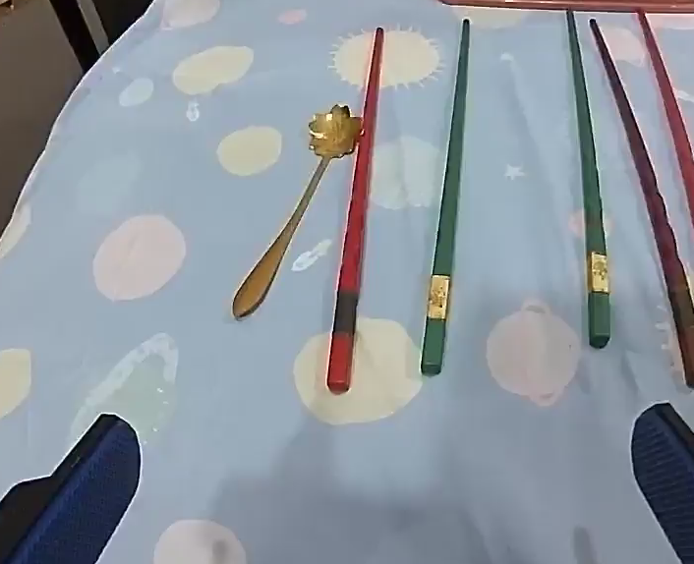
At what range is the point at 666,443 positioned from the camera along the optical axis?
9.8 cm

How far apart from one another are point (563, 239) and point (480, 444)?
96 mm

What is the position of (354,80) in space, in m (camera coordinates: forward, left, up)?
(0.325, -0.003, 0.113)

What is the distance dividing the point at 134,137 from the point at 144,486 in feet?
0.678

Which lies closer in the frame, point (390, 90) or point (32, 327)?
point (32, 327)

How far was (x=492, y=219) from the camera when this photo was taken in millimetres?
252

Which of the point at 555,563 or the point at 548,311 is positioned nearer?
the point at 555,563

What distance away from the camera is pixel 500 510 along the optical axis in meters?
0.178

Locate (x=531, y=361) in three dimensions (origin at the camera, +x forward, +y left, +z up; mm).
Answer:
(209, -66, -29)

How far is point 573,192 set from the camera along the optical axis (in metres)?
0.253

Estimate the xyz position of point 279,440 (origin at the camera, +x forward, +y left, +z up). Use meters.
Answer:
(0.205, 0.024, -0.055)

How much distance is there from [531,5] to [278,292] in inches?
10.03

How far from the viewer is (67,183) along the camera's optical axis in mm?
312

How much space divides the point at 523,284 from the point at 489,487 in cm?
8.3

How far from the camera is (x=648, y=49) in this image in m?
0.306

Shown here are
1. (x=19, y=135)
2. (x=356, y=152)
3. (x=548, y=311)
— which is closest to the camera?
(x=548, y=311)

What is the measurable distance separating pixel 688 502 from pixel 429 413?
0.396 ft

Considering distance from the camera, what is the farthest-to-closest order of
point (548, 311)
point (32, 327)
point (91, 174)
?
point (91, 174) > point (32, 327) > point (548, 311)

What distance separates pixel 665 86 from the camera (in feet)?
0.925

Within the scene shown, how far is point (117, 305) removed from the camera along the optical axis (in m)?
0.252

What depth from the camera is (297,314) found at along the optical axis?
238mm

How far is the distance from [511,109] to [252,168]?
0.442 feet

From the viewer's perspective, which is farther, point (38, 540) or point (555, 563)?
point (555, 563)
